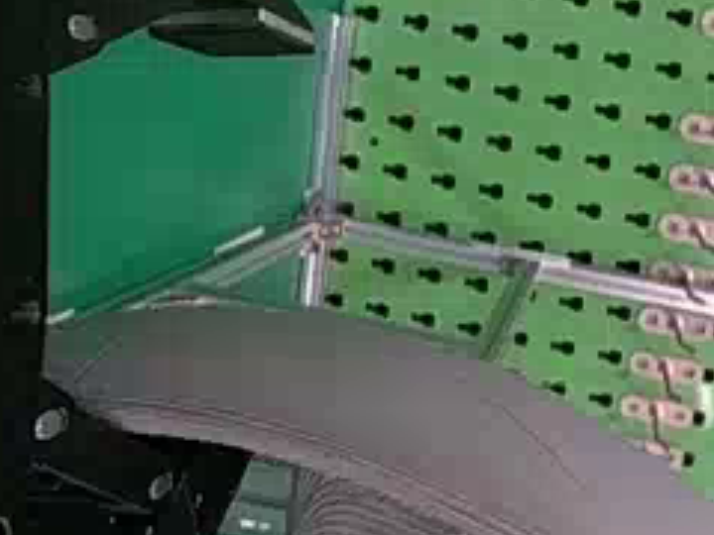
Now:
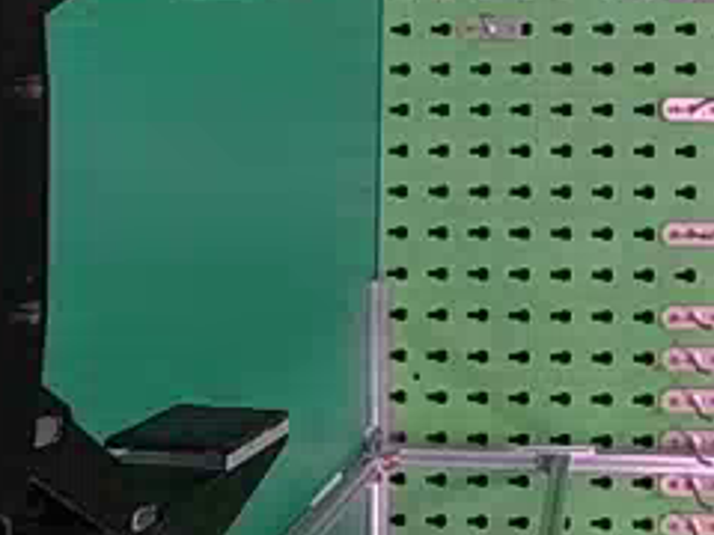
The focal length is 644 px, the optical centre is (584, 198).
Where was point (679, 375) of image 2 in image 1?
[686, 199]
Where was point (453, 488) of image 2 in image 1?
[402, 280]
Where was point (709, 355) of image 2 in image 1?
out of view
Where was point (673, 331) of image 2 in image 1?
[690, 144]
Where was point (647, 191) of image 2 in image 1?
out of view
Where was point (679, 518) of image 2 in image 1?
[652, 357]
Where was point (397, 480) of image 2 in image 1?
[338, 256]
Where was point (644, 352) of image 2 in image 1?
[649, 163]
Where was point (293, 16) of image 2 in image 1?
out of view
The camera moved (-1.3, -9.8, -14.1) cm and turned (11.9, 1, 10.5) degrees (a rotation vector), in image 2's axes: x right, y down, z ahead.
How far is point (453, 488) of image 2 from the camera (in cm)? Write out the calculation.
Match in image 1: (402, 280)
Lens distortion: small
Without the rotation = (402, 280) rotated by (-11.9, -1, -10.5) degrees = (411, 458)
Parallax in x = 411 - 453 = -42 px
Pixels from centre = 411 - 584 = -173 px
Depth = (focal length * move right - pixels from centre * move ahead) / parallax = (644 * (-1.3) - (-173) * (-14.1)) / (-42) = (-837.2 - 2439.3) / (-42) = -3276.5 / (-42) = 78.0 cm
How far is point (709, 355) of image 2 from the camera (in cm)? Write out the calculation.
Match in image 1: out of view, so can't triangulate
Depth ≈ 76.6 cm
